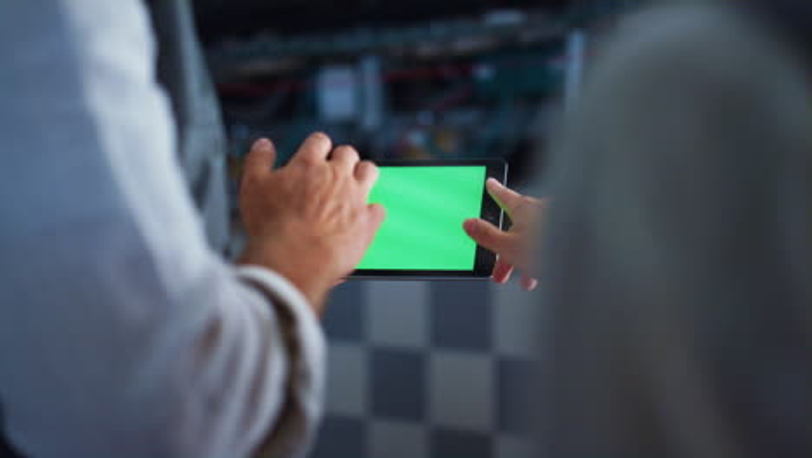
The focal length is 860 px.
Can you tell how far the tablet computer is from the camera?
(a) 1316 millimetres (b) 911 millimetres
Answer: (b)
